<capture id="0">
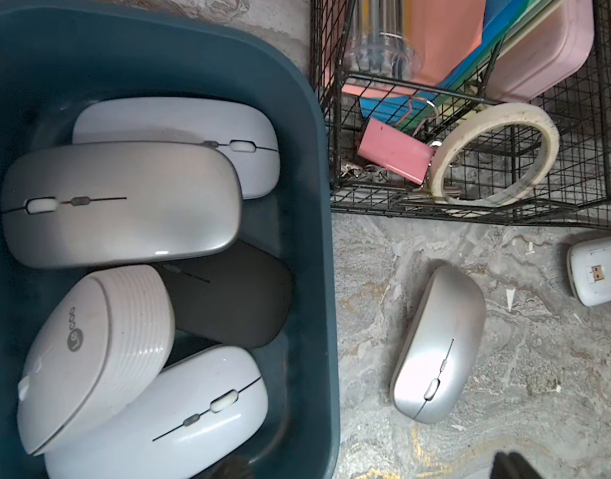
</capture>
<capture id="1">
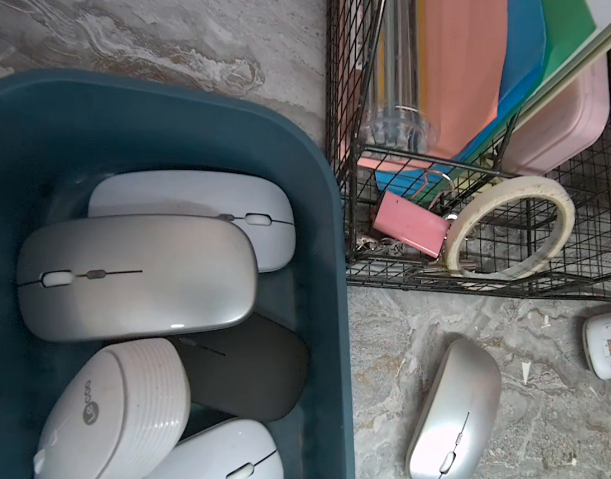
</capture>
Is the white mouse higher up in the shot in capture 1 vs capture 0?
No.
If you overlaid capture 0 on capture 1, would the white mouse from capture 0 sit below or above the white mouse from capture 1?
Above.
